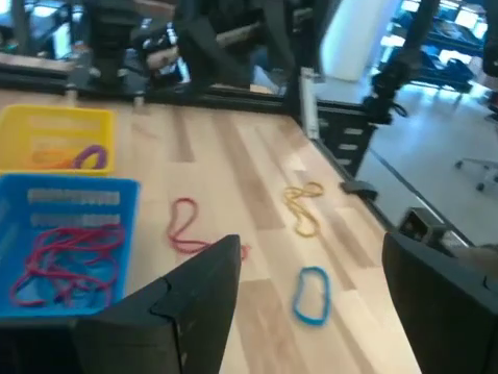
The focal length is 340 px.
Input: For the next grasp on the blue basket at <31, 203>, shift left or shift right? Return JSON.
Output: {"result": "left"}
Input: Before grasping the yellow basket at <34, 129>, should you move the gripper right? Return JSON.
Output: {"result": false}
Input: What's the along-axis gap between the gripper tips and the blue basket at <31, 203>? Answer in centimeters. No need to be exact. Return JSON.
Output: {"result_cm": 19}
